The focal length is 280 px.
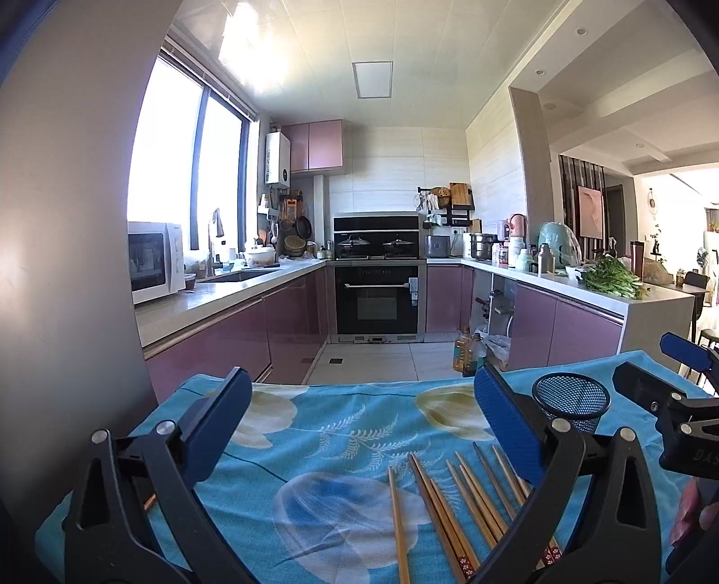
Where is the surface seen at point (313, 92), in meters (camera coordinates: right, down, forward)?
(-0.419, -1.706, 1.923)

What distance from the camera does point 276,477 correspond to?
9.01 inches

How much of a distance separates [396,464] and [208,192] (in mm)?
2079

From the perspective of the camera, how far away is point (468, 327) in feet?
7.65

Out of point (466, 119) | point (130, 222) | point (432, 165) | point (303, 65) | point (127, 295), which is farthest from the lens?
point (432, 165)

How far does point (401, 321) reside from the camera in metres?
2.55

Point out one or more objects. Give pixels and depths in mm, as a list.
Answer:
- blue floral tablecloth (324, 431): 309 mm

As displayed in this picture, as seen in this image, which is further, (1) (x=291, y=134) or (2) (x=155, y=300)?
(1) (x=291, y=134)

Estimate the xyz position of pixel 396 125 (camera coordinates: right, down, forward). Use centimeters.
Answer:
(37.8, -184.8, 269.2)

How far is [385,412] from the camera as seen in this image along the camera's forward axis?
34.4 cm

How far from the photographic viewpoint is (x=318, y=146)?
257.8 centimetres

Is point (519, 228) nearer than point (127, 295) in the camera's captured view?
No

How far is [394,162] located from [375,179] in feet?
0.96

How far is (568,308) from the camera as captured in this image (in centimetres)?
85.9

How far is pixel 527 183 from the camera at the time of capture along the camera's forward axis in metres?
1.61

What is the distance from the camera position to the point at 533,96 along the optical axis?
1.47 metres

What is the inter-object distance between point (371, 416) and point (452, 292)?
2.27 m

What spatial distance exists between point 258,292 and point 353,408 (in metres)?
0.86
